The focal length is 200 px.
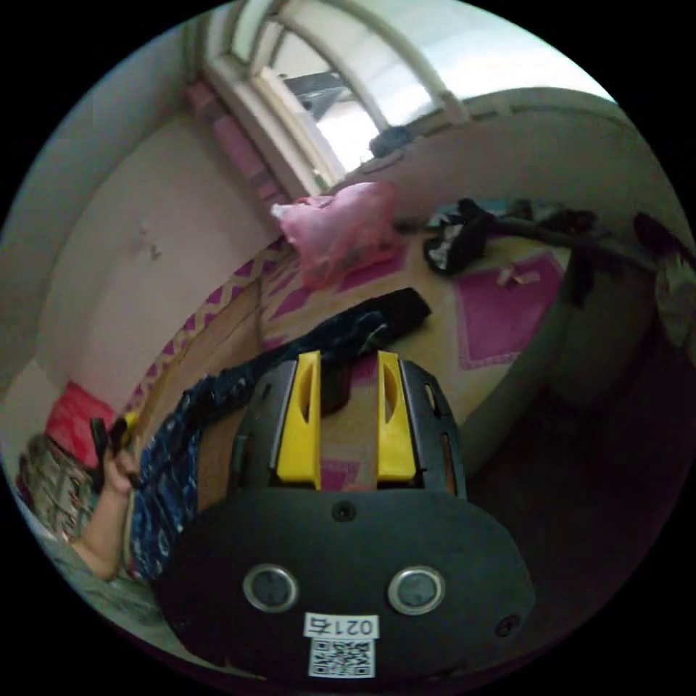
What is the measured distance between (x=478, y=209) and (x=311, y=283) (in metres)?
0.570

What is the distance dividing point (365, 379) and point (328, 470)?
0.557 ft

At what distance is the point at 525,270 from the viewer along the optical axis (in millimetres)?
308

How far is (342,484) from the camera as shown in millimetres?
270

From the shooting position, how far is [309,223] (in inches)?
23.71

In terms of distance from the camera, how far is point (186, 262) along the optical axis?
176.0cm

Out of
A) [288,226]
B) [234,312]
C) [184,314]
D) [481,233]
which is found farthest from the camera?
[184,314]

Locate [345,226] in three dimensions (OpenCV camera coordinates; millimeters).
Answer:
(-13, -405, 577)

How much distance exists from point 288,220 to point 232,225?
6.147ft

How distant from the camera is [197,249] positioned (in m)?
1.753

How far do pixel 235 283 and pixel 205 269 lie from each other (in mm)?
414

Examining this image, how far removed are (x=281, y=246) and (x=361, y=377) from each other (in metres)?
2.288

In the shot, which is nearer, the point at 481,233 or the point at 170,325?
the point at 481,233

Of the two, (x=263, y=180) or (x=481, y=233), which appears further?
(x=263, y=180)

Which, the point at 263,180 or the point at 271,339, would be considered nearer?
the point at 271,339

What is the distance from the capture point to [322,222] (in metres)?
0.590

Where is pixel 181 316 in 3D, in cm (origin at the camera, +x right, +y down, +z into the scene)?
(-201.9, -46.9, 196.8)

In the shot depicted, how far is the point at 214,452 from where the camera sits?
1.516 ft

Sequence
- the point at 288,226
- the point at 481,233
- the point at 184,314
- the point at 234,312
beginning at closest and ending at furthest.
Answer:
the point at 481,233
the point at 288,226
the point at 234,312
the point at 184,314

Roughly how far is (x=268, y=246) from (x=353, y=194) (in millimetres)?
1906

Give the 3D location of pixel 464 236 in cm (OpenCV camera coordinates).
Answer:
(24.6, -25.4, 35.9)

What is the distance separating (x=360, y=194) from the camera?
0.545 meters

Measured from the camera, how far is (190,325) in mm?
2035
